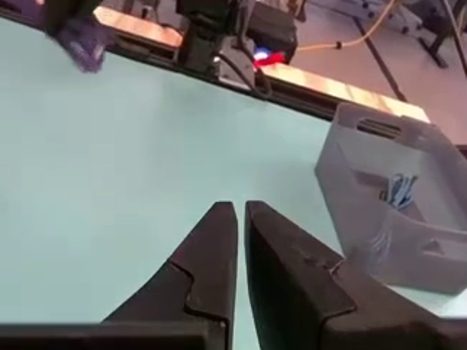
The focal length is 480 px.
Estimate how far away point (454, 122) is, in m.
3.120
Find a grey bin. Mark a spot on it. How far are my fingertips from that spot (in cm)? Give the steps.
Where the fingertips would meet: pixel (249, 229), depth ≈ 10.9 cm
Grey bin: pixel (428, 246), depth ≈ 39.5 cm
Forward = object depth − fingertip depth = 39.5 − 10.9 = 28.6 cm
Right of the fingertips ≈ 17.8 cm
Down from the fingertips ≈ 6.3 cm
Total distance = √(forward² + right² + down²) = √(28.6² + 17.8² + 6.3²) = 34.3 cm
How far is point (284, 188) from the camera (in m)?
0.502
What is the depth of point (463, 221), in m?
0.483
